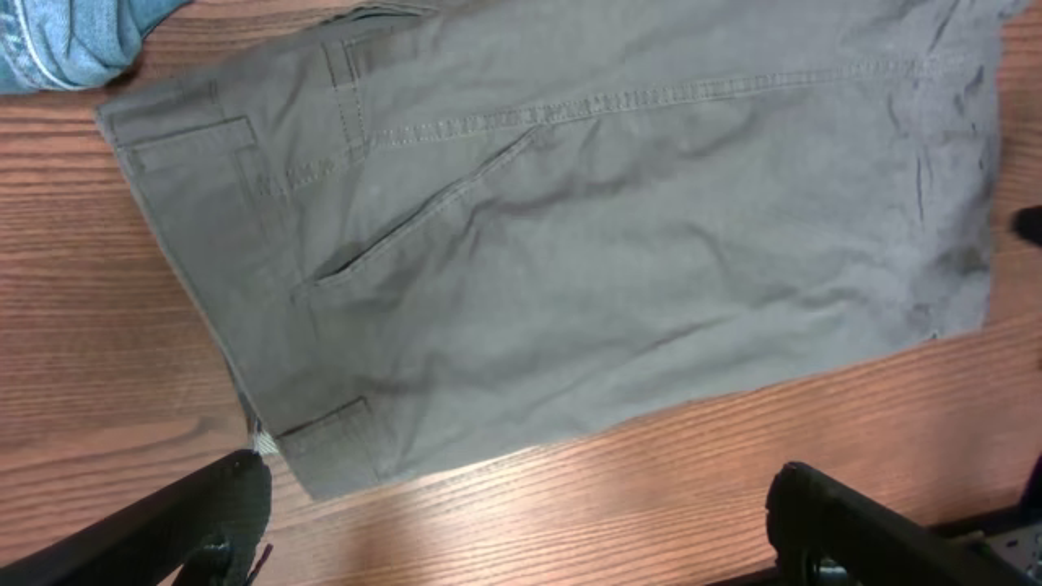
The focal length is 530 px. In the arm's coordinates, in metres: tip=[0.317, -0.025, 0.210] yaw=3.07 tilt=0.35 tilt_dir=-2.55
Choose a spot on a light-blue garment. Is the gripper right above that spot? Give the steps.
Light-blue garment: pixel (70, 39)
Spot straight below the gripper: (414, 262)
Gap right in the image ≈ -0.131 m
Gap up in the image ≈ 0.101 m
Image right, in the arm's axes = (cos(yaw), sin(yaw)) = (cos(3.07), sin(3.07)) = (-0.997, 0.072)
Image up, in the arm's axes = (-sin(yaw), cos(yaw)) = (-0.072, -0.997)
Move = gap right · image right + gap up · image up = -0.131 · (-0.997, 0.072) + 0.101 · (-0.072, -0.997) = (0.123, -0.110) m
Target = tip + move = (0.317, -0.025) + (0.123, -0.110) = (0.440, -0.135) m
Length of the move = √(0.123² + (-0.110)²) = 0.165 m
Lined up (within 0.02 m)? 0.165 ≥ 0.02, so no
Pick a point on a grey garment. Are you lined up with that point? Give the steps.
Grey garment: pixel (538, 218)
Spot straight below the gripper: (414, 262)
Gap right in the image ≈ 0.074 m
Gap up in the image ≈ 0.023 m
Image right, in the arm's axes = (cos(yaw), sin(yaw)) = (cos(3.07), sin(3.07)) = (-0.997, 0.072)
Image up, in the arm's axes = (-sin(yaw), cos(yaw)) = (-0.072, -0.997)
Move = gap right · image right + gap up · image up = 0.074 · (-0.997, 0.072) + 0.023 · (-0.072, -0.997) = (-0.075, -0.018) m
Target = tip + move = (0.317, -0.025) + (-0.075, -0.018) = (0.242, -0.043) m
Length of the move = √((-0.075)² + (-0.018)²) = 0.077 m
Lined up (within 0.02 m)? 0.077 ≥ 0.02, so no
